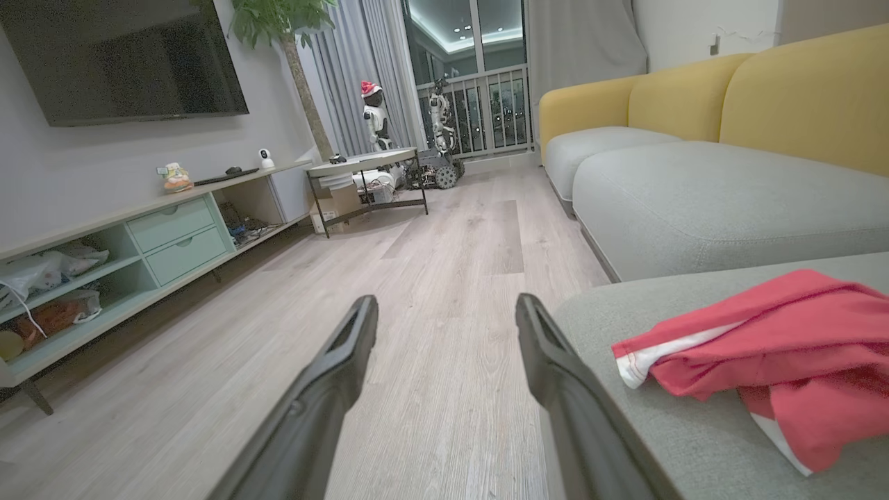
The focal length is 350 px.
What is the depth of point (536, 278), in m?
1.314
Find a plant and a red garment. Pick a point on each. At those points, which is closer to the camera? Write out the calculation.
Plant: at (269, 19), depth ≈ 248.3 cm
Red garment: at (788, 342), depth ≈ 22.6 cm
Depths: 22.6 < 248.3
Closer: red garment
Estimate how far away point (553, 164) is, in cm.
223.2
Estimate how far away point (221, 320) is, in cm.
146.4
